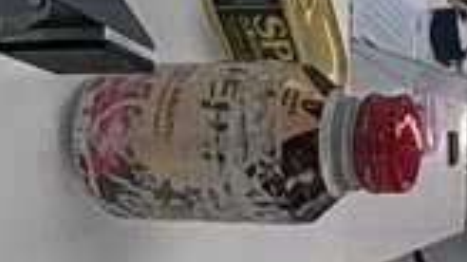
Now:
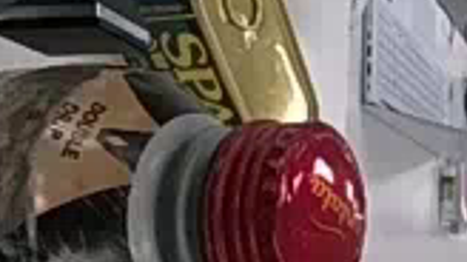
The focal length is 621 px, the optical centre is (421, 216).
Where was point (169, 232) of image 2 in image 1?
[338, 153]
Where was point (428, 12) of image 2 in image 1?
out of view
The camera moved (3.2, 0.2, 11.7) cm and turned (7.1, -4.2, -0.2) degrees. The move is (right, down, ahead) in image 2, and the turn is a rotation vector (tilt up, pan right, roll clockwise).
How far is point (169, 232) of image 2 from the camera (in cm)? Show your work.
Match in image 1: (338, 153)
Lens distortion: small
With the camera's turn undone = (338, 153) rotated by (-7.1, 4.2, 0.2) degrees = (384, 230)
Parallax in x = 384 - 169 = 215 px
Pixels from centre = 384 - 421 = -37 px
Depth = (focal length * move right - pixels from centre * move ahead) / parallax = (621 * 3.2 - (-37) * 11.7) / 215 = (1987.2 - (-432.9)) / 215 = 2420.1 / 215 = 11.3 cm
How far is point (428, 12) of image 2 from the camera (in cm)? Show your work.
Match in image 1: out of view, so can't triangulate
Depth by eye ~ 98.8 cm
